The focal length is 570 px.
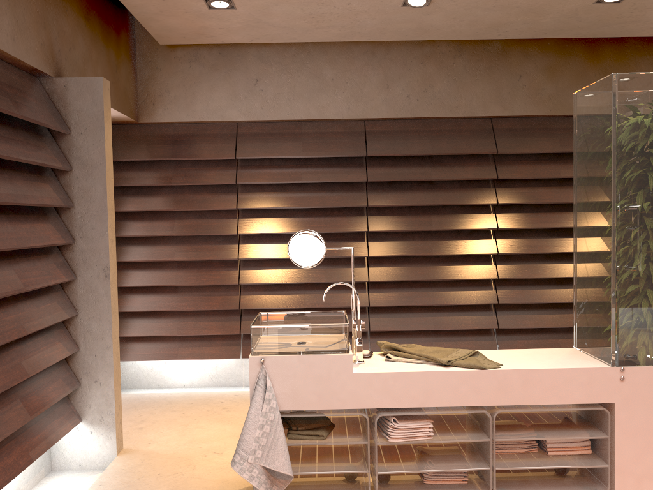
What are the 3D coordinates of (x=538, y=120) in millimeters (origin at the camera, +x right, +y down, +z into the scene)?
(1642, -966, 4381)

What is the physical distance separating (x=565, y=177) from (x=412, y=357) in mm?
2491

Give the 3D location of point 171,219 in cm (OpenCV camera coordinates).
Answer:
(-118, -20, 431)

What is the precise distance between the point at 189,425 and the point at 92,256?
1.21m

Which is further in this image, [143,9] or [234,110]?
[234,110]

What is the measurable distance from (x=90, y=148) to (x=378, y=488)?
218cm

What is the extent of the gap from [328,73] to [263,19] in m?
0.85

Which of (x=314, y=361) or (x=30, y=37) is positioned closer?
(x=314, y=361)

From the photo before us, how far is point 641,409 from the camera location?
2.35m

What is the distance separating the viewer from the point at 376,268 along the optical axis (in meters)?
4.32

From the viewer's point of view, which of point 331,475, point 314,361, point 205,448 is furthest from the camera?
point 205,448

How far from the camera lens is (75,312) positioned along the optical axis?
2953 millimetres

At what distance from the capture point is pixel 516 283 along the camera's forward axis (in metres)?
4.37

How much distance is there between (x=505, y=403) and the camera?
2.34m

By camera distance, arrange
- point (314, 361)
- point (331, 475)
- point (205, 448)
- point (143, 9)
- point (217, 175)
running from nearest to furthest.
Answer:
point (314, 361) < point (331, 475) < point (205, 448) < point (143, 9) < point (217, 175)

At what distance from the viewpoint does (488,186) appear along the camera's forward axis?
4.32 meters

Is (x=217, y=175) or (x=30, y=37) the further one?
(x=217, y=175)

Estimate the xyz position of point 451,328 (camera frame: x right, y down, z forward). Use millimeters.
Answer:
(953, 637, 4299)

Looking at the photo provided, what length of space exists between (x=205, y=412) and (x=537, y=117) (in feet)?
10.7

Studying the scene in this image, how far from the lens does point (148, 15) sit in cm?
344

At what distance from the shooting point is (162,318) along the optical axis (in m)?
4.34

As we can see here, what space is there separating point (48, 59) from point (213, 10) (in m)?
1.01

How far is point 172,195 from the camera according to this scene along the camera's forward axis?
429cm
